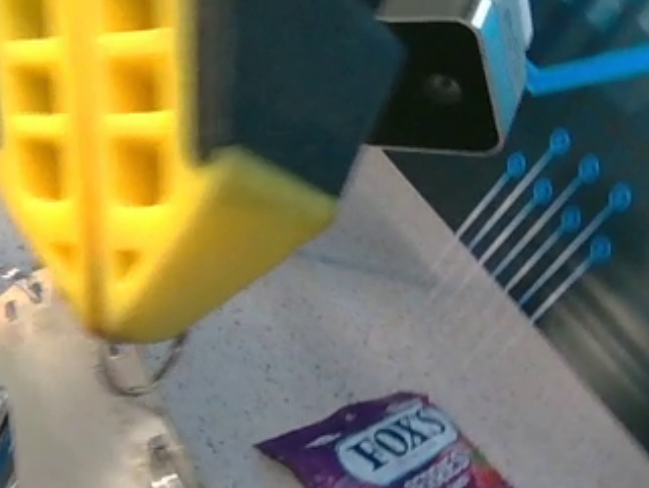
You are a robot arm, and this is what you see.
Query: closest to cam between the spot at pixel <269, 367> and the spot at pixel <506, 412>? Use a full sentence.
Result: For the spot at pixel <269, 367> versus the spot at pixel <506, 412>, closer to the camera is the spot at pixel <269, 367>.
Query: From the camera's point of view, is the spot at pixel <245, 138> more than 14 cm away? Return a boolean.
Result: false
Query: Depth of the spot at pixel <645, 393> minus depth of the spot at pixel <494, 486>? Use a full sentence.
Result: Taking the spot at pixel <494, 486> as the reference, the spot at pixel <645, 393> is farther away by 20.3 cm.
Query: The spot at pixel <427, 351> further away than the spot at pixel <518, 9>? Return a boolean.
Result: true
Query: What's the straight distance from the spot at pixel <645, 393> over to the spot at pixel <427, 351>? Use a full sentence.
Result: The direct distance between the spot at pixel <645, 393> and the spot at pixel <427, 351> works out to 19.0 cm.
